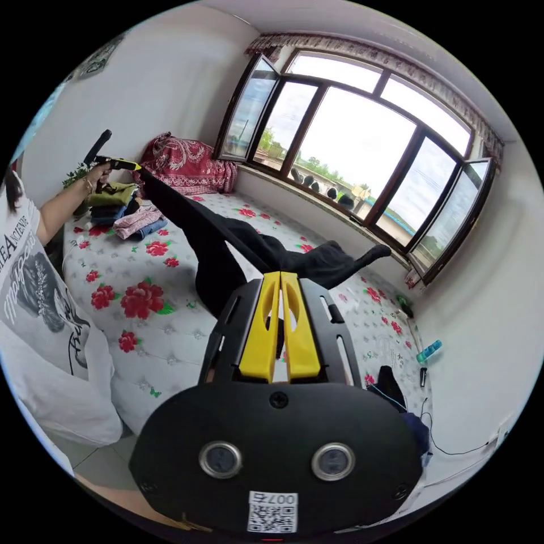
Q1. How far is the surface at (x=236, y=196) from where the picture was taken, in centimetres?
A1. 204.1 cm.

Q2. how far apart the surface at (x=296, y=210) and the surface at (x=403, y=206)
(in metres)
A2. 1.454 m.

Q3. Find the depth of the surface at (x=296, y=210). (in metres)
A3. 1.929 m.

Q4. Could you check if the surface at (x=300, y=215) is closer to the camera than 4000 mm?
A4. Yes.

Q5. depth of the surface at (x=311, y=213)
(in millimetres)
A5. 1859 mm.

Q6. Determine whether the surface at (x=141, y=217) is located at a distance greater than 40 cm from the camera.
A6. Yes.

